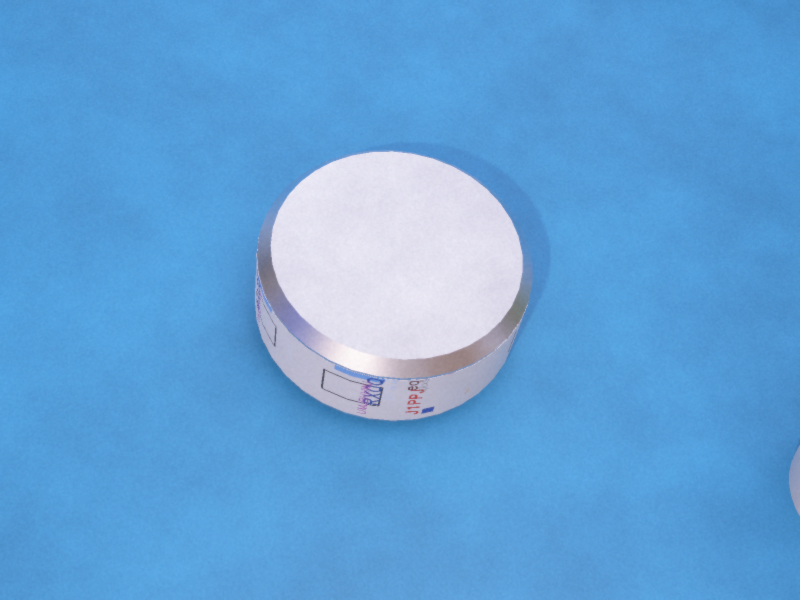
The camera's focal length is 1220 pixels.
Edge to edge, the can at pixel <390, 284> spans 8.3 cm.
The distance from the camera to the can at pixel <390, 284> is 36.4 cm.
